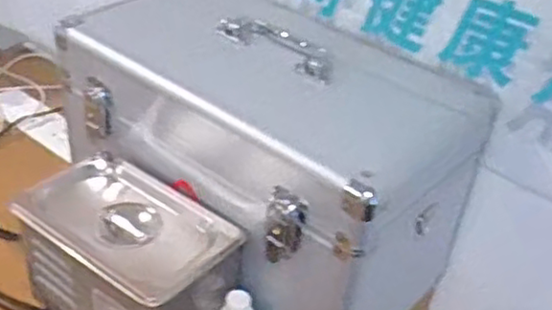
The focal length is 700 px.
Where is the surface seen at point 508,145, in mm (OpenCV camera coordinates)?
(206, -8, 618)

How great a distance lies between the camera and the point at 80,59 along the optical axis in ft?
2.061

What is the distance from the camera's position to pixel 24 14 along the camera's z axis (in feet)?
3.457

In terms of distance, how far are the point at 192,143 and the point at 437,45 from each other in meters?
0.230

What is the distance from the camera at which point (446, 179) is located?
0.592 m

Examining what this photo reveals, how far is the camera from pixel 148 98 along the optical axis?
23.00 inches

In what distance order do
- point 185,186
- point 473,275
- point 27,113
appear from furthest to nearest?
point 27,113, point 473,275, point 185,186

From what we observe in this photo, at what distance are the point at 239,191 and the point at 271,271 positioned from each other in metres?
0.070

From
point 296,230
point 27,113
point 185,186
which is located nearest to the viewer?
point 296,230

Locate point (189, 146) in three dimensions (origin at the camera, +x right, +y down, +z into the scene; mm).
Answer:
(-71, -7, 574)

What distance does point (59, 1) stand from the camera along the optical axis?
98.8cm

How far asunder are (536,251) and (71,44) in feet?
1.559

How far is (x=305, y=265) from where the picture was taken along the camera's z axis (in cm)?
53.6

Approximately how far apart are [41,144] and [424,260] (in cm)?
46.9

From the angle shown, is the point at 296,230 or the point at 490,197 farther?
the point at 490,197

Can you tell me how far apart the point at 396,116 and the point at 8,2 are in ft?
2.328

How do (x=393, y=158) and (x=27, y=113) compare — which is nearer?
(x=393, y=158)

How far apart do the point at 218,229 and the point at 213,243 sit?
0.041 ft

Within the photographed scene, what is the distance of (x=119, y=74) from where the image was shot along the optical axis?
0.601m

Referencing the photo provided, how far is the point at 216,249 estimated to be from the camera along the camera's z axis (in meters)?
0.567

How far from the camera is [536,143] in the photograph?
0.607 metres

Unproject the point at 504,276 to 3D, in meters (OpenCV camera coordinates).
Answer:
(0.238, 0.127, 0.721)
